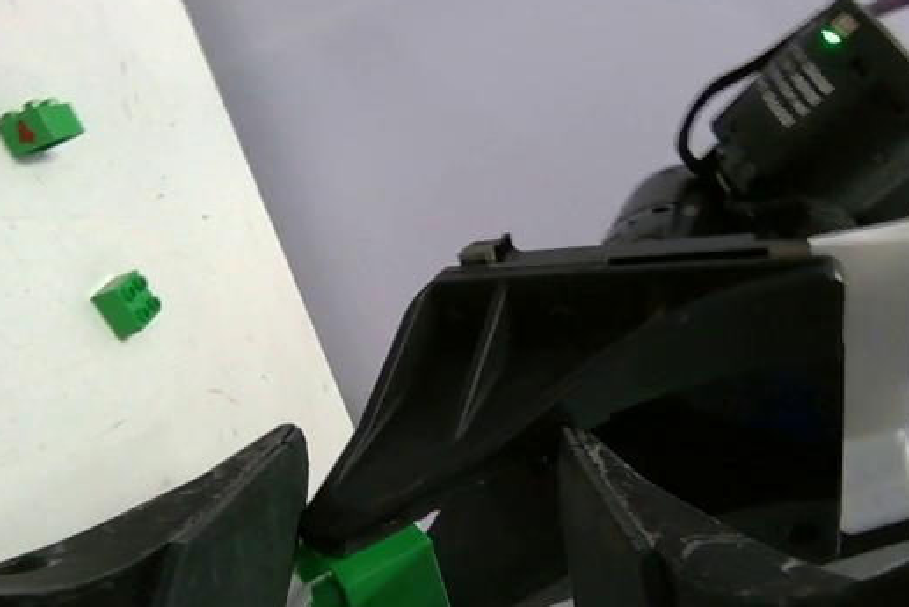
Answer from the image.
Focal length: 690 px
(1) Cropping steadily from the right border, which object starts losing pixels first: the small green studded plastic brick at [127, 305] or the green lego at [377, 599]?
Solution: the green lego
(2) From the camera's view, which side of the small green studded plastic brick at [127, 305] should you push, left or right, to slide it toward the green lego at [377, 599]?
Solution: left
